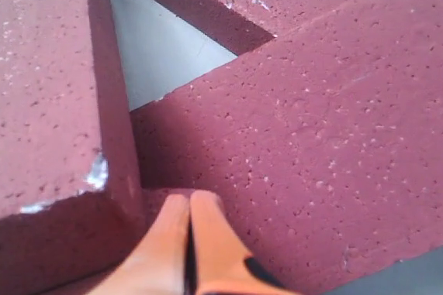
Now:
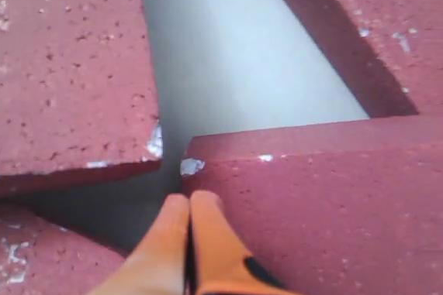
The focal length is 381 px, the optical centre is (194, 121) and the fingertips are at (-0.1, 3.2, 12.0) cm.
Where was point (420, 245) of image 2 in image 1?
[299, 123]
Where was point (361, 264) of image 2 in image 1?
[262, 158]
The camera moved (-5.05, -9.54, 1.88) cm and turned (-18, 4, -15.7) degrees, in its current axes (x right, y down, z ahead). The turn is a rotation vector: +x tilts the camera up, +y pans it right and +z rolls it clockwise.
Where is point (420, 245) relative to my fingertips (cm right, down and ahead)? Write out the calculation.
Same point in image 1: (299, 123)
Lens distortion: small
With the camera's turn undone = (299, 123) rotated by (18, -4, 15.7) degrees = (286, 28)
Parallax in y = 28 - 245 = -217 px
Pixels from centre = 28 - 121 = -93 px
Depth = (focal length * move down - pixels from centre * move ahead) / parallax = (381 * (-9.54) - (-93) * 1.88) / (-217) = (-3634.74 - (-174.84)) / (-217) = -3459.9 / (-217) = 15.9 cm
Right of the camera: about 9.3 cm
Down from the camera: about 5.1 cm
From the fingertips = (right, down, depth) - fingertips = (9.3, 5.1, 15.9) - (-0.1, 3.2, 12.0) = (9.4, 1.9, 3.9) cm
Would closing now pinch that exact spot? no
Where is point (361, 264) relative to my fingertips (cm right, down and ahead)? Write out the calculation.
Same point in image 1: (262, 158)
Lens distortion: small
With the camera's turn undone = (262, 158) rotated by (18, -4, 15.7) degrees = (240, 52)
Parallax in y = 52 - 264 = -212 px
Pixels from centre = 52 - 121 = -69 px
Depth = (focal length * move down - pixels from centre * move ahead) / parallax = (381 * (-9.54) - (-69) * 1.88) / (-212) = (-3634.74 - (-129.72)) / (-212) = -3505.02 / (-212) = 16.5 cm
Right of the camera = (x - centre x) * depth / focal length = (361 - 194) * 16.5 / 381 = 7.2 cm
Down from the camera = (y - centre y) * depth / focal length = (264 - 121) * 16.5 / 381 = 6.2 cm
From the fingertips = (right, down, depth) - fingertips = (7.2, 6.2, 16.5) - (-0.1, 3.2, 12.0) = (7.3, 3.0, 4.5) cm
Would closing now pinch that exact spot? no
